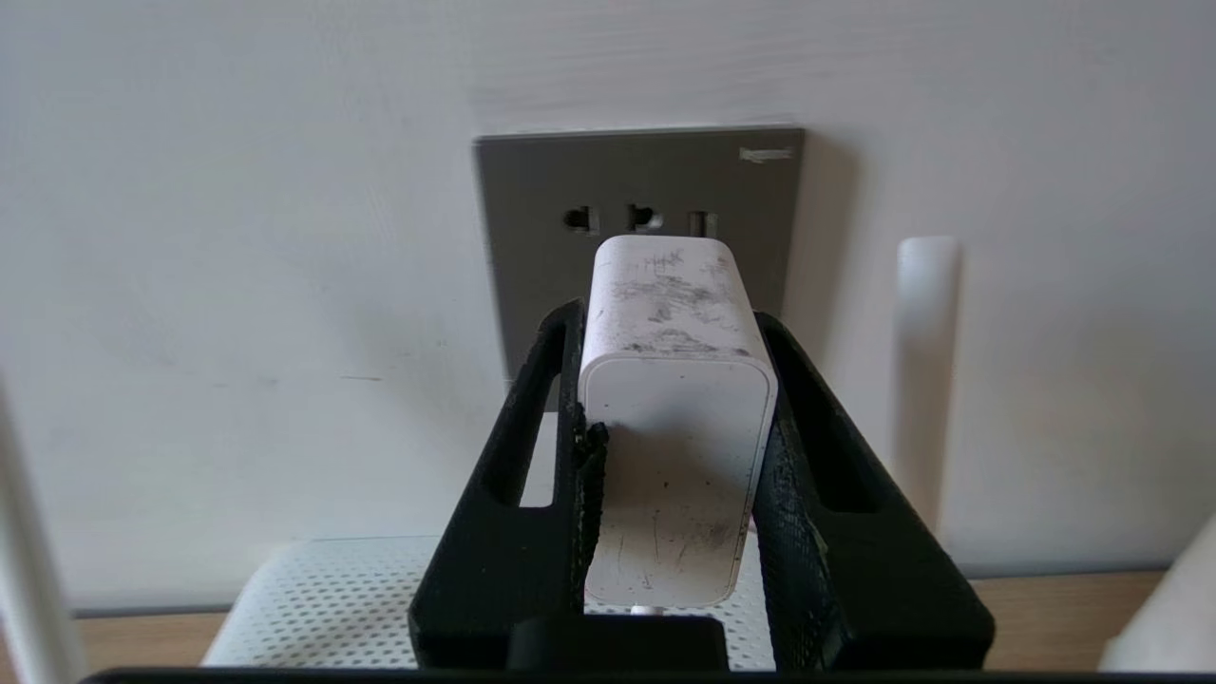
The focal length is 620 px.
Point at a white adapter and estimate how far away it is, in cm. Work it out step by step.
Location: (677, 378)
Edges: (587, 417), (769, 426)
Size in pixels = sqrt((769 - 587)**2 + (426 - 417)**2) = 182 px
Real size ~ 2.8 cm
Depth = focal length * real size / size in pixels = 620 * 2.8 / 182 = 9.5 cm
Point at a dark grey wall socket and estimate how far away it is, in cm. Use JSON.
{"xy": [580, 188], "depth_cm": 16.6}
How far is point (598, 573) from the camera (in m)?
0.11
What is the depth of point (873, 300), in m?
0.20
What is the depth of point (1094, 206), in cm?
18.5
